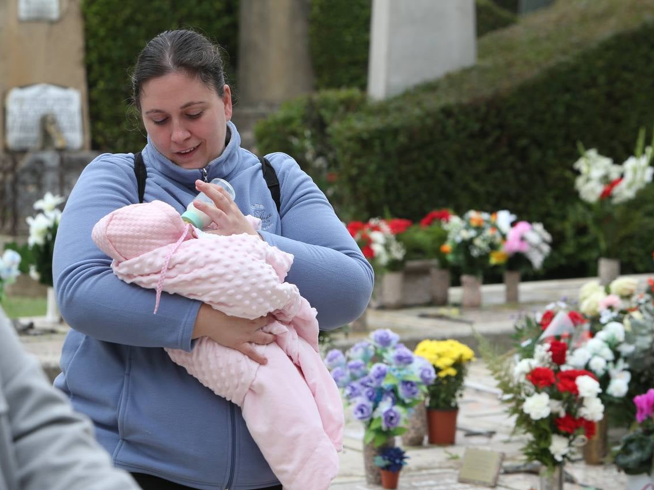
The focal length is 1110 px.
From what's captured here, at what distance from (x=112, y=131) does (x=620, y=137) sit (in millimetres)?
7263

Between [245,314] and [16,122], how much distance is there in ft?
42.3

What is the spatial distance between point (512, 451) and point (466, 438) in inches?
12.9

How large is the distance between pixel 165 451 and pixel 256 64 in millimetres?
15089

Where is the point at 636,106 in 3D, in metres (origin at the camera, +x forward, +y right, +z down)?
(11.80, 3.31, -1.48)

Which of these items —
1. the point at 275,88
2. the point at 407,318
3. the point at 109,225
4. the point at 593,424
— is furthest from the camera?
the point at 275,88

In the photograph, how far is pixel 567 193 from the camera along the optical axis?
453 inches

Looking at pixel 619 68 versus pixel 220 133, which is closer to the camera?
pixel 220 133

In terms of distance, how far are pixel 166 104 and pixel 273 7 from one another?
48.2 ft

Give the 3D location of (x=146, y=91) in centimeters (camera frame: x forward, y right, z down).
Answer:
(224, -36, -31)

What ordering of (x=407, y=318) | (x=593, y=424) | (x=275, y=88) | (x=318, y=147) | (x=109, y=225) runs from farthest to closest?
(x=275, y=88) → (x=318, y=147) → (x=407, y=318) → (x=593, y=424) → (x=109, y=225)

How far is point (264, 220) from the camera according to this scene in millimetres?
2321

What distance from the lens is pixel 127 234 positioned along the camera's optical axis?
2.04m

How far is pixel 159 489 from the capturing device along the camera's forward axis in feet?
6.90

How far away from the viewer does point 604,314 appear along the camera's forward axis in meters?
4.95

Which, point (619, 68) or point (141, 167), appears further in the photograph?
point (619, 68)

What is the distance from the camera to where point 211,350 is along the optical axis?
81.0 inches

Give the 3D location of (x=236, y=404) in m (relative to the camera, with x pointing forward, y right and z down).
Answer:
(2.09, -0.17, 0.30)

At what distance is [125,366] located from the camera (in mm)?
2128

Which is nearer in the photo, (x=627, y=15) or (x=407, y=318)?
(x=407, y=318)

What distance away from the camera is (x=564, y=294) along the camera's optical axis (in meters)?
9.63

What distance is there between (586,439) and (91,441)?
3244 mm

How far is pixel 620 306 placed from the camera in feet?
16.8
